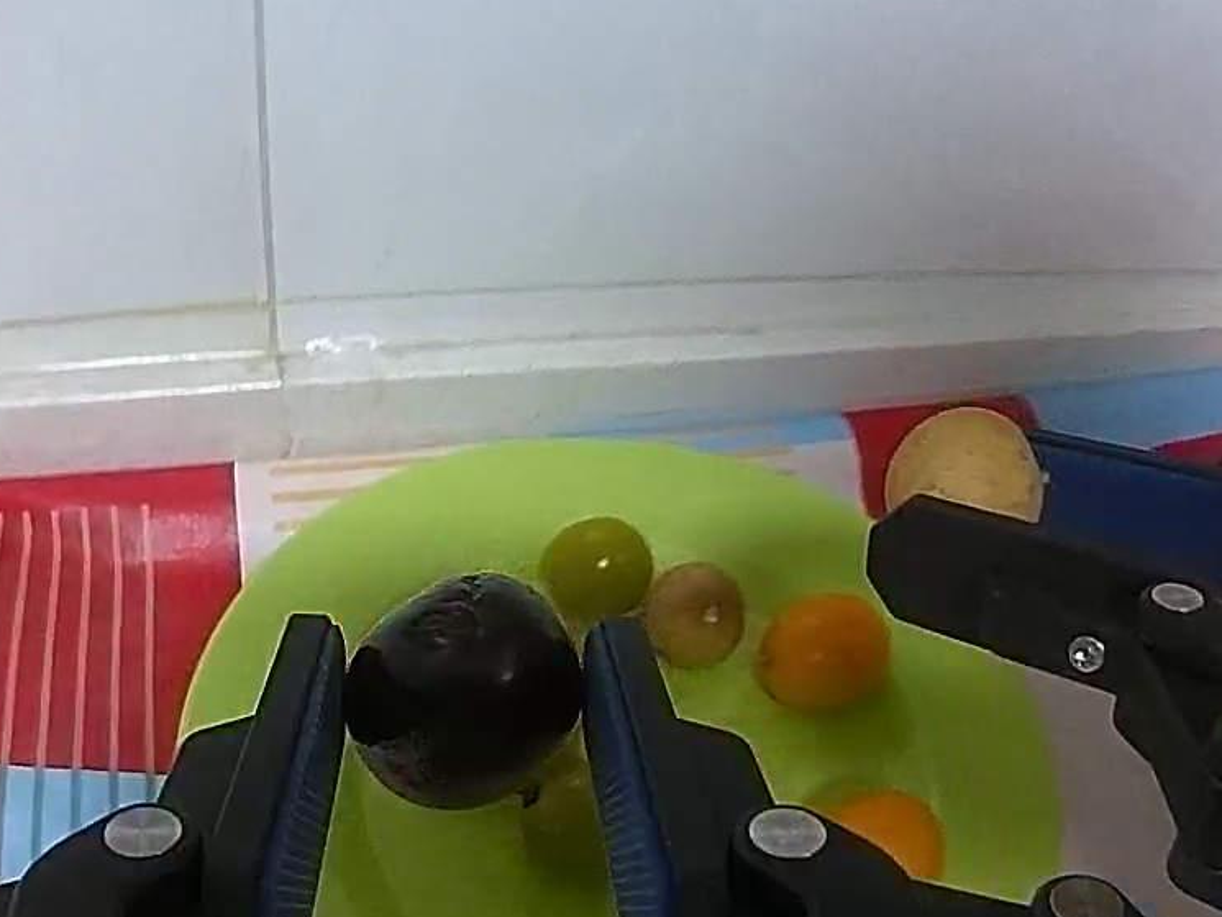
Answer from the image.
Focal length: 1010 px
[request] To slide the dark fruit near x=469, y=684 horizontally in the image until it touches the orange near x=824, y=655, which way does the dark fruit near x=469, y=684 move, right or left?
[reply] right
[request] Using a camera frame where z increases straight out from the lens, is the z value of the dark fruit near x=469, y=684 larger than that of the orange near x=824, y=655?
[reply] no
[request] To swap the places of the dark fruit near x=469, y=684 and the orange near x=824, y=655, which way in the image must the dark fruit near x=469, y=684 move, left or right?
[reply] right
